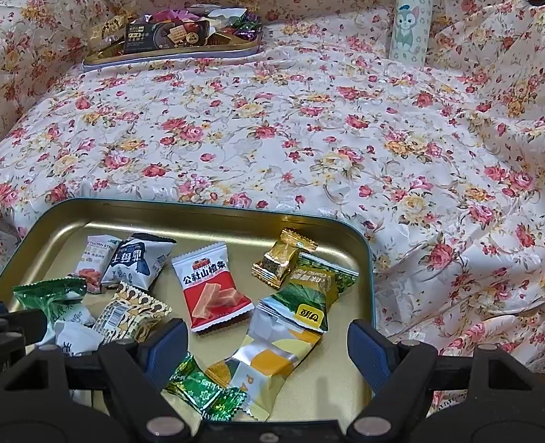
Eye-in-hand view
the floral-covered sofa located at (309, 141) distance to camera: 372 millimetres
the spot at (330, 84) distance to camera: 460 millimetres
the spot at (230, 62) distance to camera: 497 millimetres
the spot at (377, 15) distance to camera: 566 millimetres
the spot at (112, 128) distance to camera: 396 millimetres
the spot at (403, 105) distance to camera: 425 millimetres
